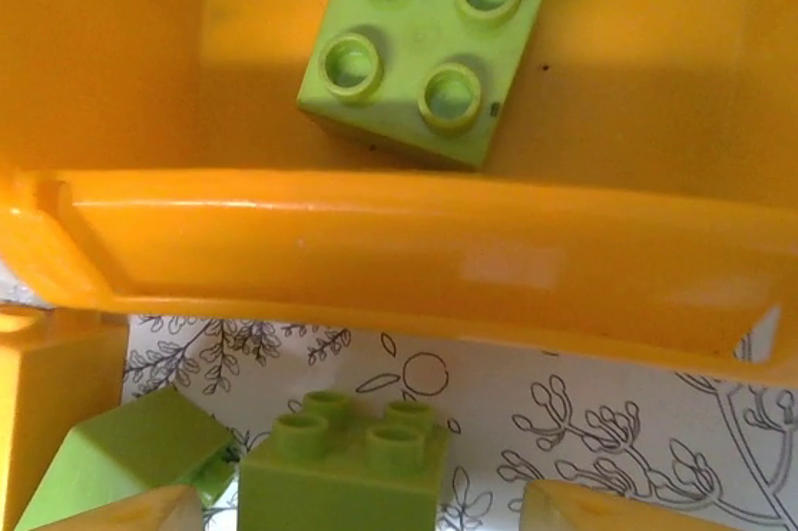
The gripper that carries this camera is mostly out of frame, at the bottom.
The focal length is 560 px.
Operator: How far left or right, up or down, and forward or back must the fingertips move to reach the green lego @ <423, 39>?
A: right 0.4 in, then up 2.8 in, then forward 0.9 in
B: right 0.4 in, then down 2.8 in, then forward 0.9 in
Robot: A
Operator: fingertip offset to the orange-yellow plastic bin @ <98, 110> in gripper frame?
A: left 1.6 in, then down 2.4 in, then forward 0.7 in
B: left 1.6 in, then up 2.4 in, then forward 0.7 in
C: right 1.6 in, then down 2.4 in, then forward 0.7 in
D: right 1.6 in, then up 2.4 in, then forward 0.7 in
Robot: B
